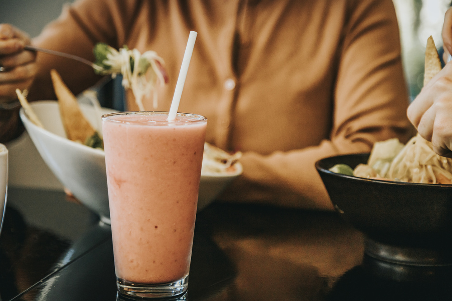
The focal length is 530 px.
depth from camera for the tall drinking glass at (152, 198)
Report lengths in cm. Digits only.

42.1

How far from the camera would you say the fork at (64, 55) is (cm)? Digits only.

64.1

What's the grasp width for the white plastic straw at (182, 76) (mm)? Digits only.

6

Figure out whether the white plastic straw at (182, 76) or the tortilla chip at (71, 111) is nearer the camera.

white plastic straw

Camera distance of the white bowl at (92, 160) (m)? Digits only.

0.505

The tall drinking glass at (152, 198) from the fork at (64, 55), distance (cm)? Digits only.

30.1

